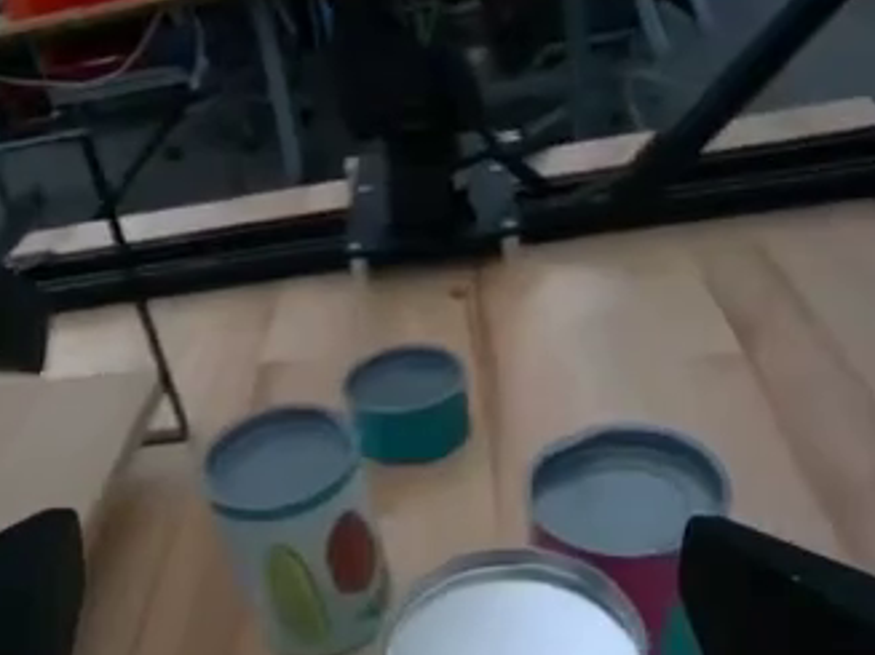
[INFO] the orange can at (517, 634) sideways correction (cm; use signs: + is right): +4.0
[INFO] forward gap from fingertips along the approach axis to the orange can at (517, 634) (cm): 9.5
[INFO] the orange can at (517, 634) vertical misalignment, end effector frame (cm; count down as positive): +7.5
